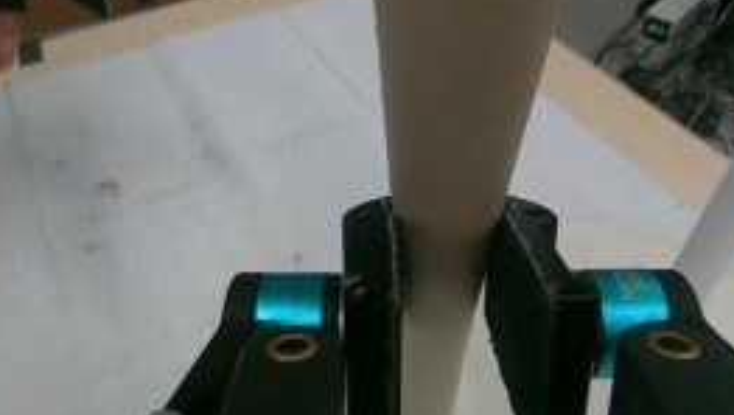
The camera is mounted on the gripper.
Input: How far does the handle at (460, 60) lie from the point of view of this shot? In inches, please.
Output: Looks like 2.7 inches.
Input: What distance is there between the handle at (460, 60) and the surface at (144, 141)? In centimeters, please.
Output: I get 44.2 centimeters.
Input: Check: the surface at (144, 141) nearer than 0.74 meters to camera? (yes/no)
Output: Yes
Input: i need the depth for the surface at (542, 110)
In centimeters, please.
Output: 48.4 centimeters.
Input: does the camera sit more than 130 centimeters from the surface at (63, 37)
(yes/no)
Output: No
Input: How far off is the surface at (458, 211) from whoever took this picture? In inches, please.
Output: The depth is 3.6 inches.
